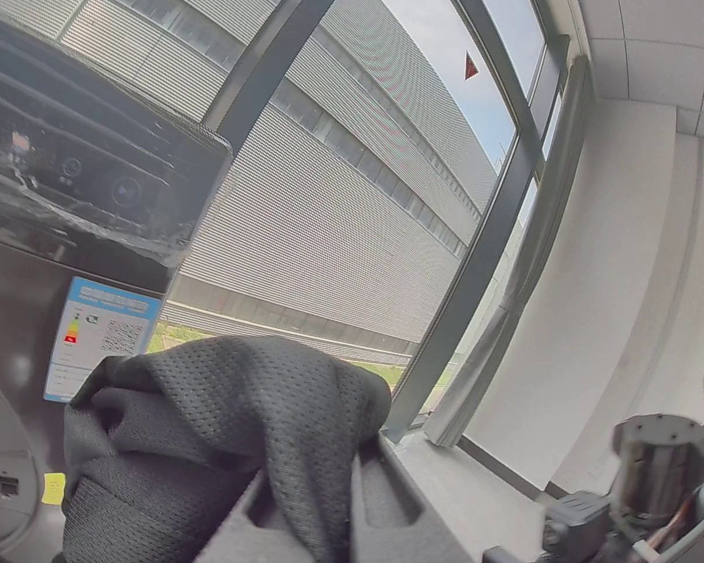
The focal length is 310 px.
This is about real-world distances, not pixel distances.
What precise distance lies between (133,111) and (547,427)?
91.72 inches

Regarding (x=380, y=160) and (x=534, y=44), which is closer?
(x=380, y=160)

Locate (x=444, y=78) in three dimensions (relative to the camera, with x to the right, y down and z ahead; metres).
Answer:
(0.397, -0.825, 1.073)

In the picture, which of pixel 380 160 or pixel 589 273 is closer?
pixel 380 160

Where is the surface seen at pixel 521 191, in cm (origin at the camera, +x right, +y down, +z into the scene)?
(102.3, -51.7, 165.3)

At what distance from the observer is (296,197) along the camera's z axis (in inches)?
32.28

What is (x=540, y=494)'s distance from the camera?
5.212ft

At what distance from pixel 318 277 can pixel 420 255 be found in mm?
537

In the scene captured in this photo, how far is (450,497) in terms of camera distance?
4.227 feet

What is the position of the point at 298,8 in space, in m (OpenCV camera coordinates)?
(-0.116, -0.650, 0.552)

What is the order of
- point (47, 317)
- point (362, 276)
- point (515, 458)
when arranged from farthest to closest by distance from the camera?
point (515, 458), point (362, 276), point (47, 317)

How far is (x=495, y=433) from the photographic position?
1.87m

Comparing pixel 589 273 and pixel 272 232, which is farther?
pixel 589 273

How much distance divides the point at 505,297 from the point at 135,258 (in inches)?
77.23

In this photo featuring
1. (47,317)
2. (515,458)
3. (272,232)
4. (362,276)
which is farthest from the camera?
(515,458)

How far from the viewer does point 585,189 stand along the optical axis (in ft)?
6.11

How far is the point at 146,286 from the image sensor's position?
0.18m

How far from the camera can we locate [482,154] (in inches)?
56.53

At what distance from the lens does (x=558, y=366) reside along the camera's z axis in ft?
5.76

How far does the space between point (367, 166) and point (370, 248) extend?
291 millimetres

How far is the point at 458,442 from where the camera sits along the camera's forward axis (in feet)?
6.46

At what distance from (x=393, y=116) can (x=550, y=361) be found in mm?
1791

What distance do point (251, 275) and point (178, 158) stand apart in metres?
0.67
